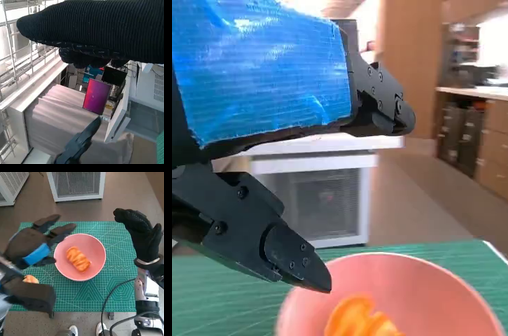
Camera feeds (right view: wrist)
Q1. In terms of distance from the camera, does point (400, 183) exceed the bowl at pixel (434, 294)?
A1. Yes.

Q2. How far is the bowl at pixel (434, 294) away from the bread at pixel (357, 321)?
A2. 0.10 meters.

Q3. What's the as-the-crow-flies distance from point (478, 17) to point (404, 223)?
A3. 2.35 meters.

Q4. I need to know which is nearer the camera, the bread at pixel (357, 321) or point (404, 223).
A4. The bread at pixel (357, 321).

Q5. please estimate depth for point (406, 262)
A5. 0.33 meters.

Q6. Work out how much farther point (444, 86) lies from the camera than point (418, 246) does.
A6. 3.03 meters.

